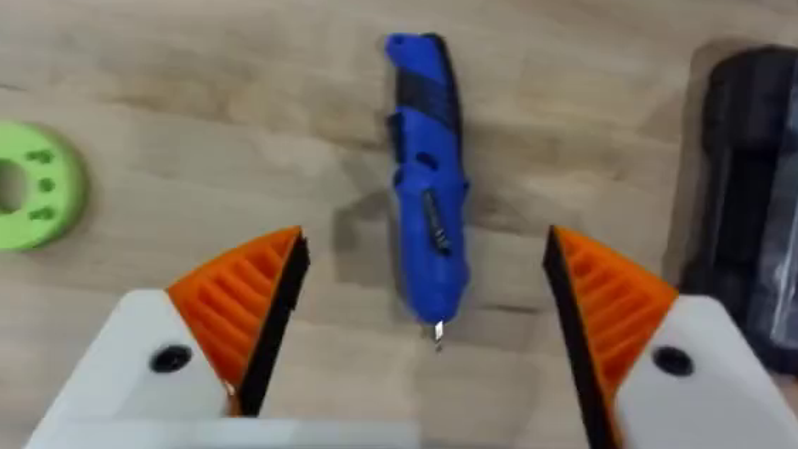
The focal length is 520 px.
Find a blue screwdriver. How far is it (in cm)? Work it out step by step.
Pixel: (428, 189)
Edges: (418, 34), (442, 332)
Apparent span = √((442 − 418)² + (332 − 34)²) = 299 px
Actual span ≈ 21.9 cm
Depth = focal length × actual span / apparent span = 520 × 21.9 / 299 = 38.1 cm
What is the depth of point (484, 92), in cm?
41.0
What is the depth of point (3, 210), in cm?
37.1
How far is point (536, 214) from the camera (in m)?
0.417
